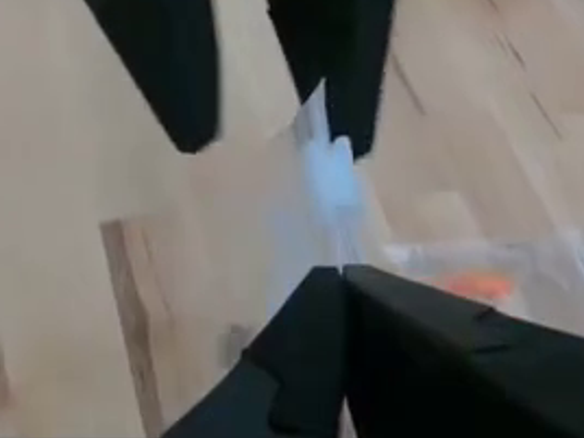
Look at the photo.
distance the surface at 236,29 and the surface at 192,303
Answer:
16.1 cm.
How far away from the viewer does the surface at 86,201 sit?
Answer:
31.3 cm.
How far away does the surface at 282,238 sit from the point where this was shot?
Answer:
32.5 cm.
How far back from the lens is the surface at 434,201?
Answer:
35.4 cm.
